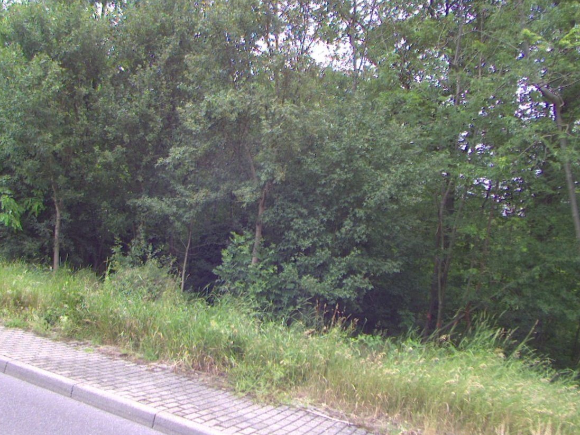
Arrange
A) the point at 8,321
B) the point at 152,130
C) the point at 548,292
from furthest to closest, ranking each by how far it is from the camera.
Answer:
the point at 152,130 > the point at 548,292 > the point at 8,321

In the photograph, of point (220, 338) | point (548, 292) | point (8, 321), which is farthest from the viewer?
point (548, 292)

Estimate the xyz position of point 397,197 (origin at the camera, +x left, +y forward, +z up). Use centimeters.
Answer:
(-203, 1035, 35)

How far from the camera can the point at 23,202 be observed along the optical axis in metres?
14.2

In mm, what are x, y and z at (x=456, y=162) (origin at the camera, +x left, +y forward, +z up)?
(-3390, 11405, 1069)

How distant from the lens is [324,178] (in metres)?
10.7

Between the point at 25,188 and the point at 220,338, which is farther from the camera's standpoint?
the point at 25,188

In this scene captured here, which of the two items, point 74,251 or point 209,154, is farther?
point 74,251

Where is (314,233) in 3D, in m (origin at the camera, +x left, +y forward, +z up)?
(-0.47, 10.51, -0.32)

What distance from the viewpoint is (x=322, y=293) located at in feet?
32.8

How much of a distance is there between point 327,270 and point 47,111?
7.95 metres

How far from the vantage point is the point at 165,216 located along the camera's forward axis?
13.9 meters

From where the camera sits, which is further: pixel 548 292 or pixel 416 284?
pixel 416 284

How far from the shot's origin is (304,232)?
10.5 m

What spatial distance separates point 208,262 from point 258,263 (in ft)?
28.8

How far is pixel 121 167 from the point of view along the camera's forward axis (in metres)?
13.6

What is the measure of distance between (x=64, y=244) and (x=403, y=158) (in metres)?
9.21

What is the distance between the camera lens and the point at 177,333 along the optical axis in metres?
6.27

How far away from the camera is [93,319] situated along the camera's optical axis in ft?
22.2

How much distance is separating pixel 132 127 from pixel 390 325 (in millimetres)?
8216

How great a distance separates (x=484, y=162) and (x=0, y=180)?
12339 mm

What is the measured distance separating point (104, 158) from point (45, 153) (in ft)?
4.79

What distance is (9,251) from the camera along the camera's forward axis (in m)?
13.6
